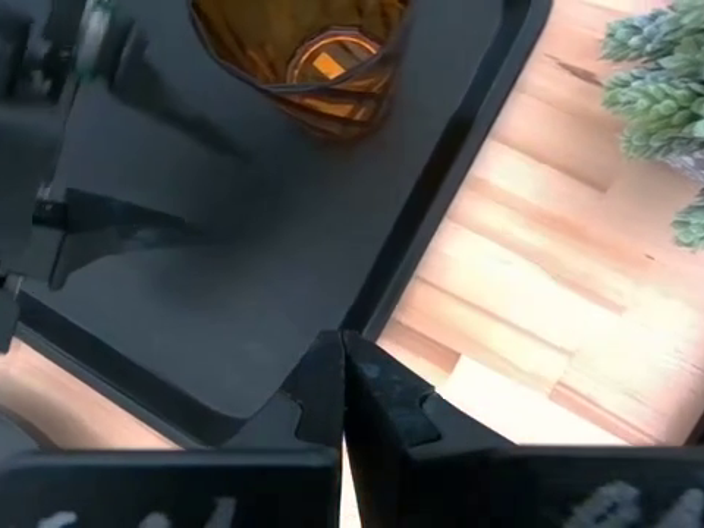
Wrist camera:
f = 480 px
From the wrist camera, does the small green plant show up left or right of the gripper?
Right, no doubt.

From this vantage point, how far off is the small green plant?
That's 16.7 cm.

